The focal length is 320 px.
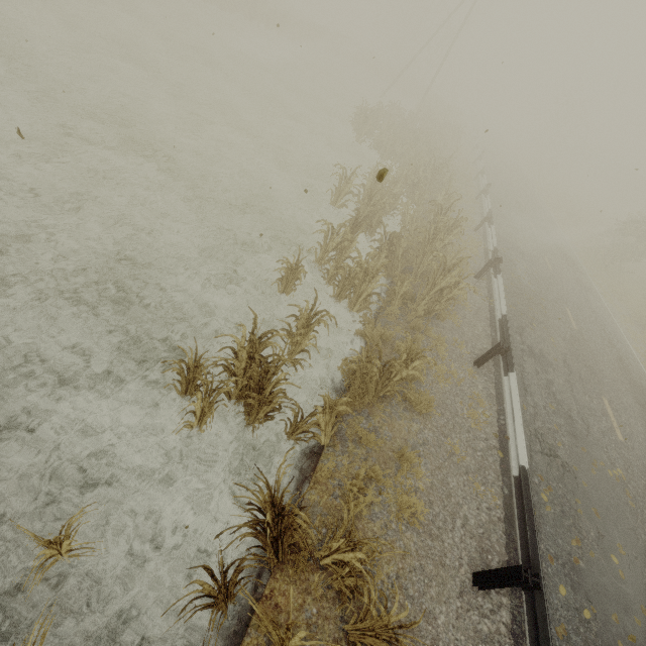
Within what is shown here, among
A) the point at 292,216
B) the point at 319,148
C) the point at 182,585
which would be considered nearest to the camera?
the point at 182,585

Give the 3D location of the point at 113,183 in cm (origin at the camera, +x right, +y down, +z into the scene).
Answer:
(-533, -356, 823)

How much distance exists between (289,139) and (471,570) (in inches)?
665

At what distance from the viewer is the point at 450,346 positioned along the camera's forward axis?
8781 millimetres

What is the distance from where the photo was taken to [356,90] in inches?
1193

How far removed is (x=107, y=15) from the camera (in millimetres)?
15719

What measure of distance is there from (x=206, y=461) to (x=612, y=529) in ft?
26.3

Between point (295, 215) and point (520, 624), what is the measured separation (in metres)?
11.0

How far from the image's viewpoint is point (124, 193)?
8164mm

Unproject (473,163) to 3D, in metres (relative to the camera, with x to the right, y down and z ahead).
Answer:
(12.67, -13.44, 27.12)

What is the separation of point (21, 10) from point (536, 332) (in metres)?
22.4

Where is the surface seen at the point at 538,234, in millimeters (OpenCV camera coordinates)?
(13312, -5456, 19953)

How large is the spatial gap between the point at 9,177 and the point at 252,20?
32732 mm

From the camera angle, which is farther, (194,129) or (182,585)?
(194,129)

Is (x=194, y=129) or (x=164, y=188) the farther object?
(x=194, y=129)

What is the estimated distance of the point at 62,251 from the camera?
6285mm

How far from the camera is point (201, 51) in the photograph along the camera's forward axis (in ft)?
59.8

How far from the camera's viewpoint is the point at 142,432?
190 inches

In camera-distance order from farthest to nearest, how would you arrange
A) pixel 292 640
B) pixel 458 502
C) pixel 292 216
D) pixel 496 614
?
pixel 292 216, pixel 458 502, pixel 496 614, pixel 292 640

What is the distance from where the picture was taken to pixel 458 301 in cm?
996

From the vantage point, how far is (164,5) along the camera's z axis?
21000mm
